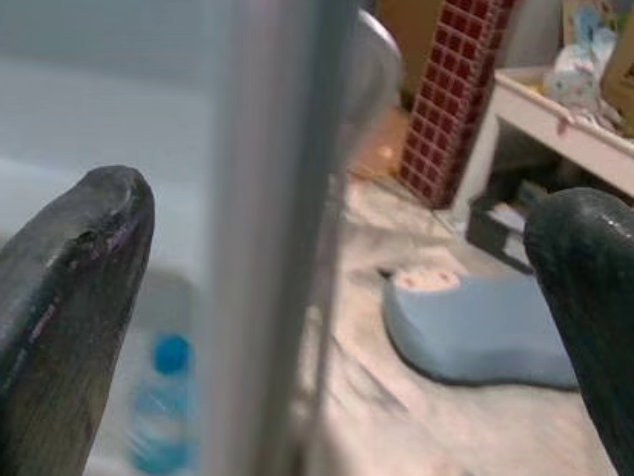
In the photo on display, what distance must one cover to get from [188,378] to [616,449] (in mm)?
405

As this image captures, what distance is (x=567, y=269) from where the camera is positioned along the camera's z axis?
0.299ft

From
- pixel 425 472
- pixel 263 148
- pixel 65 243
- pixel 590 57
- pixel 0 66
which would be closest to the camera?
pixel 65 243

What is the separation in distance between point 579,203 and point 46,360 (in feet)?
0.243

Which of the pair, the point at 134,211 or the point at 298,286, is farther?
the point at 298,286

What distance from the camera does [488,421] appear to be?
1.125 m

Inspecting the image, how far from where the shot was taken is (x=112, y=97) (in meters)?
0.378

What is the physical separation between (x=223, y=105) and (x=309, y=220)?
0.115 meters

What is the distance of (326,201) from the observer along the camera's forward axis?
381 millimetres

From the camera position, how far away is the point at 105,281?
7.7 centimetres

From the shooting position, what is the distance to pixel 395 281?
1.280 m

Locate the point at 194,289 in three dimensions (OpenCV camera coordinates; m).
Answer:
(-0.077, 0.032, 0.384)

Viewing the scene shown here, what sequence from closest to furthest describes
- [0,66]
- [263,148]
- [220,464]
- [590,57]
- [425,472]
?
1. [263,148]
2. [0,66]
3. [220,464]
4. [425,472]
5. [590,57]

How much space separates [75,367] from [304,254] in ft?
1.059

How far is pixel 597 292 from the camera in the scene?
84 mm

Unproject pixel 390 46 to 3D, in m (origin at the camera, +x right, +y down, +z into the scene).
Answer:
(0.042, -0.111, 0.352)

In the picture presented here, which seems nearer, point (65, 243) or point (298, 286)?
point (65, 243)

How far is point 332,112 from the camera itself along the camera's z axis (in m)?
0.345

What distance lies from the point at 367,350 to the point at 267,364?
0.788m

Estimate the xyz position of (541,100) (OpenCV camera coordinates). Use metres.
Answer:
(0.488, -0.301, 1.345)

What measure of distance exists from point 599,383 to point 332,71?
10.41 inches

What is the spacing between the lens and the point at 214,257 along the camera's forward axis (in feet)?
1.130
